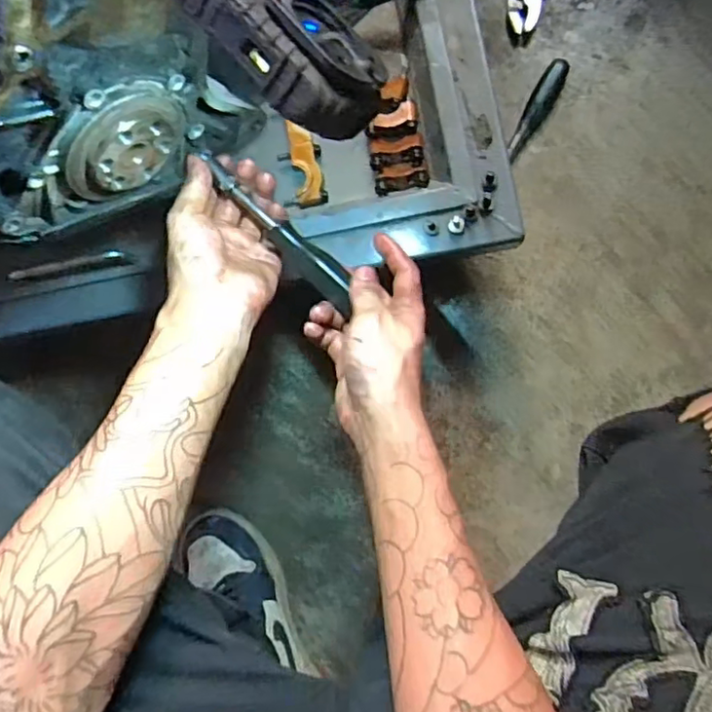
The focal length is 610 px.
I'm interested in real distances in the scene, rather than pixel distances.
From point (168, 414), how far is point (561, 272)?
0.448 meters

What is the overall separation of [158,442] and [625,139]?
0.563 metres

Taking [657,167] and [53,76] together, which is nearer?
[53,76]

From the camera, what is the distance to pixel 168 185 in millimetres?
455

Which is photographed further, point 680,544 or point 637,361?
point 637,361

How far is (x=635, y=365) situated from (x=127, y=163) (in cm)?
52.7

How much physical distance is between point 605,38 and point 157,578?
2.183ft

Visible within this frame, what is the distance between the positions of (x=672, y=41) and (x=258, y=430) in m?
0.639

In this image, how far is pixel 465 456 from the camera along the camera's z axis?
0.684 meters

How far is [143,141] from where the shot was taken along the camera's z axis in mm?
392

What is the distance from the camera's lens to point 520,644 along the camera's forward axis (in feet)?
1.184

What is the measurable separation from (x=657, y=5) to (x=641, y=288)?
315 mm

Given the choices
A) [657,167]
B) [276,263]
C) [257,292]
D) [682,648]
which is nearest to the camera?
[682,648]

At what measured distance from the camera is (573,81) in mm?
637

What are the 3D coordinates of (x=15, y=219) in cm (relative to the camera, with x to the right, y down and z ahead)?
(-20.4, -8.4, 38.1)

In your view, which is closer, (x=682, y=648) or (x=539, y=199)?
(x=682, y=648)

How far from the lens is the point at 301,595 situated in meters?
0.724

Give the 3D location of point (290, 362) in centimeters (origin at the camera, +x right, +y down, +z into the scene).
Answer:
(-7.2, 0.4, 71.0)

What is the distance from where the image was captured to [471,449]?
68.1 cm

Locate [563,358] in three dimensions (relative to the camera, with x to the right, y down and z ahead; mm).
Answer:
(226, 1, 652)

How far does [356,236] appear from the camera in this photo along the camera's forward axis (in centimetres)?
52.1

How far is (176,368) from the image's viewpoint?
1.290 ft

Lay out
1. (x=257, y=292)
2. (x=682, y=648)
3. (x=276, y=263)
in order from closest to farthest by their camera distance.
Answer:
(x=682, y=648)
(x=257, y=292)
(x=276, y=263)
